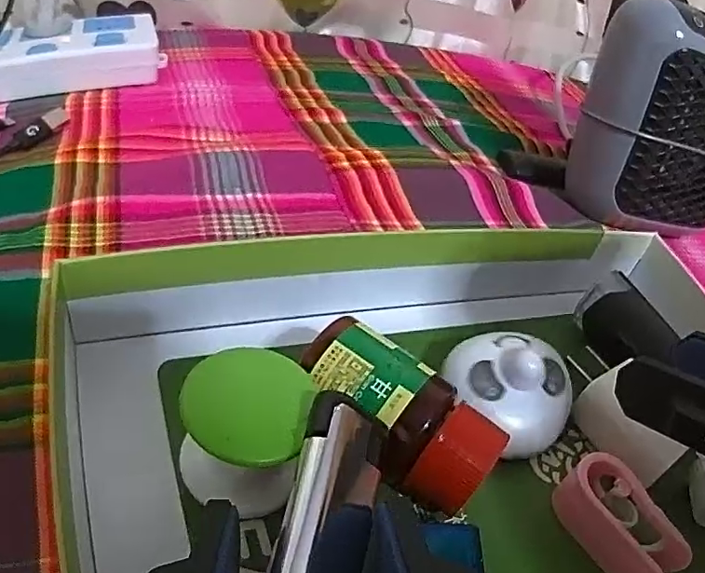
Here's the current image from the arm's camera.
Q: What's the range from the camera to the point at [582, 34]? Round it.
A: About 51 cm.
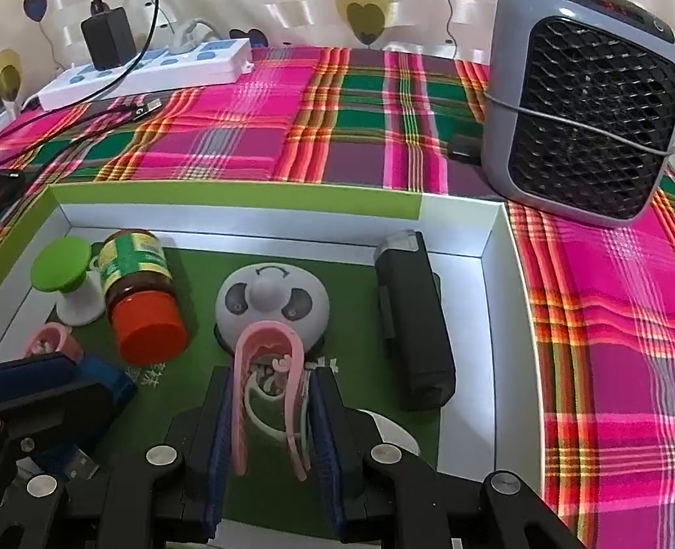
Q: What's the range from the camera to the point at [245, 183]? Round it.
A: About 17 cm.
